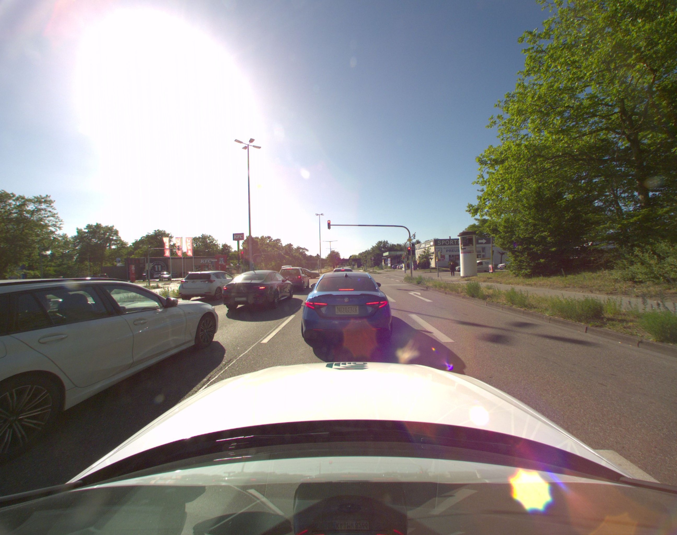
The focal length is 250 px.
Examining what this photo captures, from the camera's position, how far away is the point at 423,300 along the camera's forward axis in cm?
1135

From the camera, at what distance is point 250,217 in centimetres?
2618

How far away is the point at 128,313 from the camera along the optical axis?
3257 millimetres

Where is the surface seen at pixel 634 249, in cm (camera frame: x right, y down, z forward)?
(1098, -60, 954)

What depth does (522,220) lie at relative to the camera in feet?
46.7

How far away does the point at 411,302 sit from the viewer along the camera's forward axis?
34.6 feet

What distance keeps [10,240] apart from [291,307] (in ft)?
81.4

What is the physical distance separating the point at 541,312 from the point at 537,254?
9120 mm

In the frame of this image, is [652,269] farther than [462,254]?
No

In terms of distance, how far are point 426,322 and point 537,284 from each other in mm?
9999

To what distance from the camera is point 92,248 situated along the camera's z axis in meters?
72.2

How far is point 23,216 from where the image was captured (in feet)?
64.7

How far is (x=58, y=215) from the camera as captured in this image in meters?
21.9

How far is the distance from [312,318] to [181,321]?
2162 millimetres

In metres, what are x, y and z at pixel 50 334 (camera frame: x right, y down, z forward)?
(-2.76, 0.64, 2.39)

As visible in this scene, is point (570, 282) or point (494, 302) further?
point (570, 282)

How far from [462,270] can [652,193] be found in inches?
483

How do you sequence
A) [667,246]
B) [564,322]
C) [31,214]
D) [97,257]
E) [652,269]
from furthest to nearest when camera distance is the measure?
[97,257], [31,214], [667,246], [652,269], [564,322]

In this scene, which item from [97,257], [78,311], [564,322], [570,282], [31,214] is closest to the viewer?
[78,311]

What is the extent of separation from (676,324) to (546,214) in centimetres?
1137

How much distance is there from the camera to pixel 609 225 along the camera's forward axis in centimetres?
1091

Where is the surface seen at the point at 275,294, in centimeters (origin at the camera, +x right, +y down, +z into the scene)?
(-258, 105, 960)
